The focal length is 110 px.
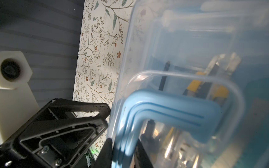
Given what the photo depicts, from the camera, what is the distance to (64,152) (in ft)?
0.370

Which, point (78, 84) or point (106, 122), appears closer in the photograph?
point (106, 122)

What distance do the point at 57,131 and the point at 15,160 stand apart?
0.046m

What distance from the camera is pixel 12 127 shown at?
0.327 feet

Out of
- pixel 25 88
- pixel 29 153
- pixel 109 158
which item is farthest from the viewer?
pixel 25 88

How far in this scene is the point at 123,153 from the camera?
0.080 meters

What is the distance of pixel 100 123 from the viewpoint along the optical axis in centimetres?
11.0

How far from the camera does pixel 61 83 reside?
20.06 inches

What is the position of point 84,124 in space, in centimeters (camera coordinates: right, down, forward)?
(-5.4, 4.1, 10.8)

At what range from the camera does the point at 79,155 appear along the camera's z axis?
0.375 ft

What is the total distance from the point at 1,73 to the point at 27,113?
52 mm

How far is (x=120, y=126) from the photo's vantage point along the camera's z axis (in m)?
0.080

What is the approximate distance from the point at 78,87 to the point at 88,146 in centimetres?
42.5

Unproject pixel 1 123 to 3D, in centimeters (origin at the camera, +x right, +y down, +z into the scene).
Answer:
(-13.4, 3.8, 9.1)

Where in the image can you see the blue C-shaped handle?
(165, 109)

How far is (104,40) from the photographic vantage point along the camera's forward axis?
32.4 centimetres

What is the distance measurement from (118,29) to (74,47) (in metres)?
0.334

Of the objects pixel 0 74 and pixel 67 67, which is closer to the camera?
pixel 0 74
